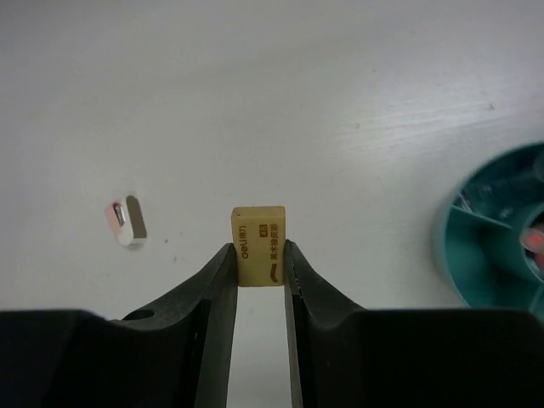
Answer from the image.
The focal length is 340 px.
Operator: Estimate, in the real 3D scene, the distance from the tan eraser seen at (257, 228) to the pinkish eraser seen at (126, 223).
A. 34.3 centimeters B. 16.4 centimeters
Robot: A
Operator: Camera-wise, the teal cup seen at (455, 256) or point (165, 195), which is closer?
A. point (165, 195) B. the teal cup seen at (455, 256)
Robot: B
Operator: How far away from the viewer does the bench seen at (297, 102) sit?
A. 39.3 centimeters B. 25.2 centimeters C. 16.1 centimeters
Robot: A
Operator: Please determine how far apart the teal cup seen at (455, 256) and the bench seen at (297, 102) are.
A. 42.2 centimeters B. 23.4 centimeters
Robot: B
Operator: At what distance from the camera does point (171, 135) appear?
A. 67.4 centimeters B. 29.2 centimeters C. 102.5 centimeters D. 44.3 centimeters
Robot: D
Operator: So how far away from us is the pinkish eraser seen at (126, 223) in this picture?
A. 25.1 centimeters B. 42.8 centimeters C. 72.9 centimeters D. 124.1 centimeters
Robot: B
